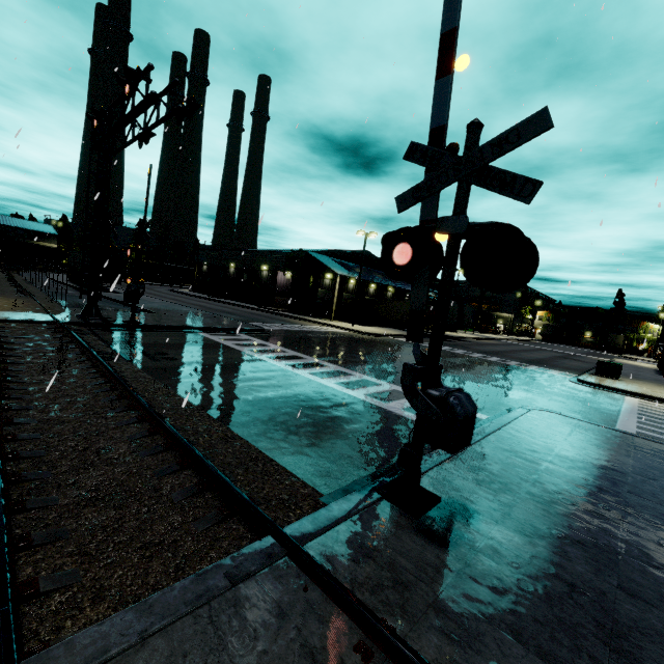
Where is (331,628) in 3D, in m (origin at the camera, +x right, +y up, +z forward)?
(0.00, -2.44, 2.73)

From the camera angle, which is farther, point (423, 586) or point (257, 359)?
point (257, 359)

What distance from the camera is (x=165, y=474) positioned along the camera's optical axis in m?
4.66

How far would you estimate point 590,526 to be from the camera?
474 centimetres

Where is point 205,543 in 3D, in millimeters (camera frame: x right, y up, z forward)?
(-1352, -2264, 3561)

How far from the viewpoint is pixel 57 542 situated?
330 centimetres

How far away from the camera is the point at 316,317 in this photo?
133ft

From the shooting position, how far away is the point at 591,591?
3.53 meters

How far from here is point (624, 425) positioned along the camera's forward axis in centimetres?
1171

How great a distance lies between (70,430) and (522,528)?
712 centimetres

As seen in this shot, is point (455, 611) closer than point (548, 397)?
Yes

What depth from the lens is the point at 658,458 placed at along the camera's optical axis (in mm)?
8070

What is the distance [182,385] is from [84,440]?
375cm

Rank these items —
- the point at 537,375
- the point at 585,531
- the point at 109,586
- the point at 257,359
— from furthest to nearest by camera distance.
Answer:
the point at 537,375 > the point at 257,359 > the point at 585,531 > the point at 109,586

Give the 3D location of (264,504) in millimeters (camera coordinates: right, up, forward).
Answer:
(-880, -2236, 4297)

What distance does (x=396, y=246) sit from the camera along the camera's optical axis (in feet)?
15.5

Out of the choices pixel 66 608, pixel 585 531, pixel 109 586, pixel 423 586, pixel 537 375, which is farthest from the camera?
pixel 537 375

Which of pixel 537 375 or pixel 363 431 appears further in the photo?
pixel 537 375

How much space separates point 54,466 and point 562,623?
6.17 meters

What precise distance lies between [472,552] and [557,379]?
21.0 m

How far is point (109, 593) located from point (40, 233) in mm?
93502

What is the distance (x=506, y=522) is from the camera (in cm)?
454

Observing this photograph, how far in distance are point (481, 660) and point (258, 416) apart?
5.83 metres
